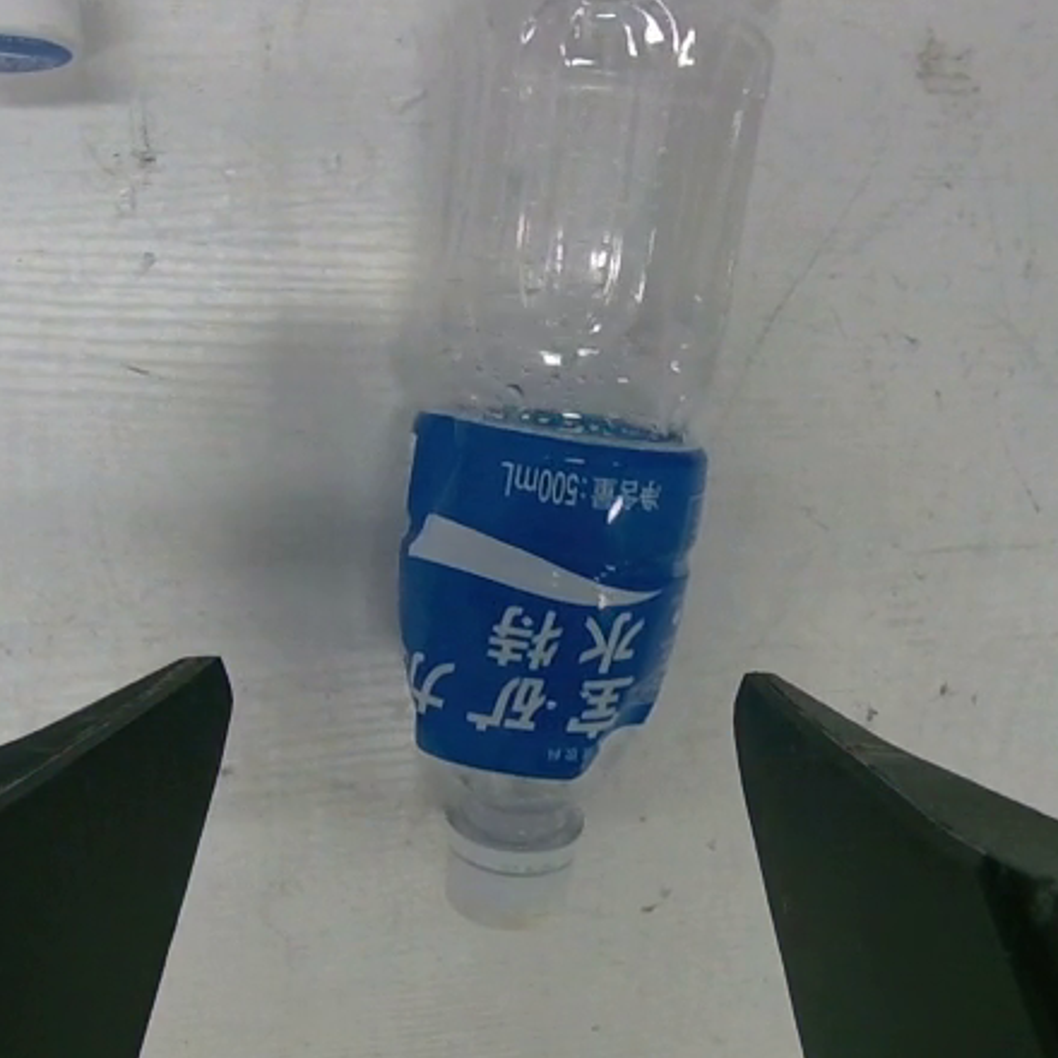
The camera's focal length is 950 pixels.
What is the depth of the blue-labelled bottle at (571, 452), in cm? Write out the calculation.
Real size ~ 5.9 cm
Edge pixels: (415, 429), (703, 472)
Size in pixels = sqrt((703 - 415)**2 + (472 - 429)**2) = 291 px
Depth = focal length * real size / size in pixels = 950 * 5.9 / 291 = 19.3 cm
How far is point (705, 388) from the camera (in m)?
0.24
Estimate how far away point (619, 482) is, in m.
0.18
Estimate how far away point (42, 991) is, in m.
0.09
